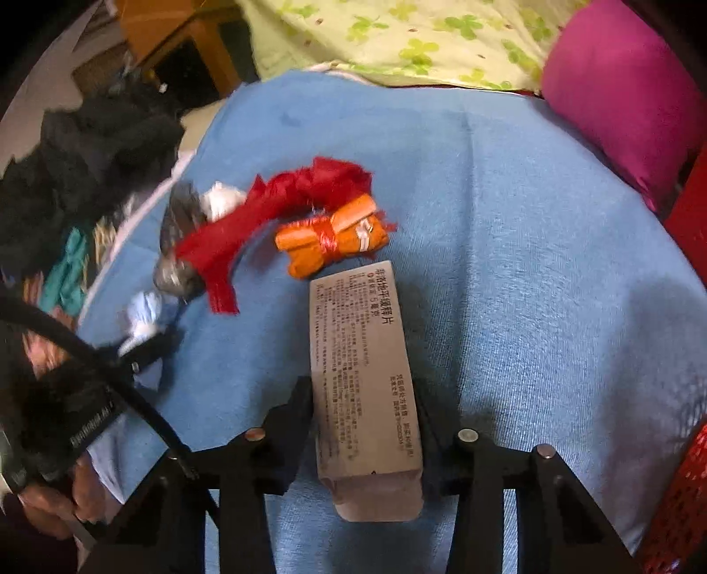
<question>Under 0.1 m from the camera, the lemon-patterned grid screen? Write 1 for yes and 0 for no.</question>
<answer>The camera can't see the lemon-patterned grid screen from here.</answer>
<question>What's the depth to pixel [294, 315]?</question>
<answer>I'd say 0.165 m.</answer>
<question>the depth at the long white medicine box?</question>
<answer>That's 0.105 m.</answer>
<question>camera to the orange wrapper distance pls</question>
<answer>About 0.164 m.</answer>
